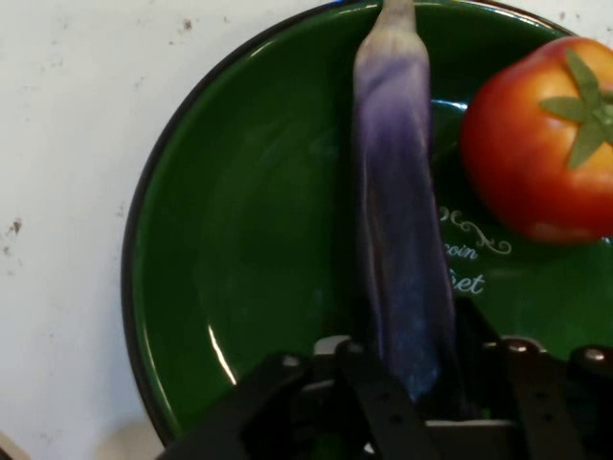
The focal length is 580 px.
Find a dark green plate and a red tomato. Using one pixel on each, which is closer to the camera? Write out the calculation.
Dark green plate: pixel (239, 250), depth ≈ 22.8 cm
Red tomato: pixel (535, 143), depth ≈ 19.6 cm
Comparison: 19.6 < 22.8
Closer: red tomato
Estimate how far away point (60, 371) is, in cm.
21.6
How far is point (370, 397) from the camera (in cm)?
11.1
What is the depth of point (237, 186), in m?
0.232
